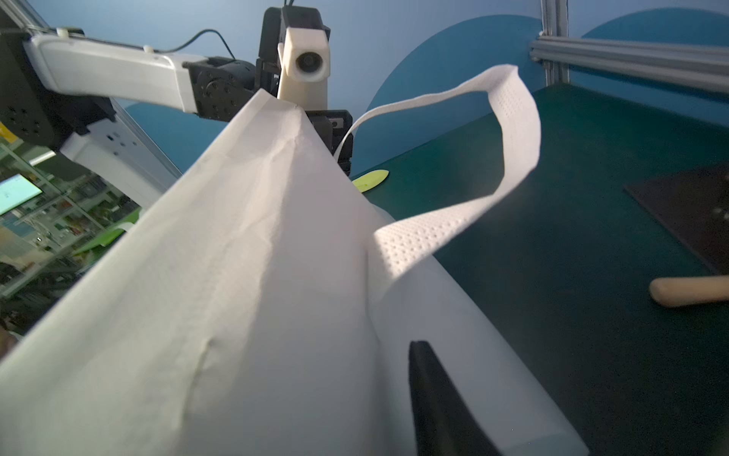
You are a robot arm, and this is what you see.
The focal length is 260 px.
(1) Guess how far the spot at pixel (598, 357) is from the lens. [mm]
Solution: 216
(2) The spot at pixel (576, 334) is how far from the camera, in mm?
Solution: 234
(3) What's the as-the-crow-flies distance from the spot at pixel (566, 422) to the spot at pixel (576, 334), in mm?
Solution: 73
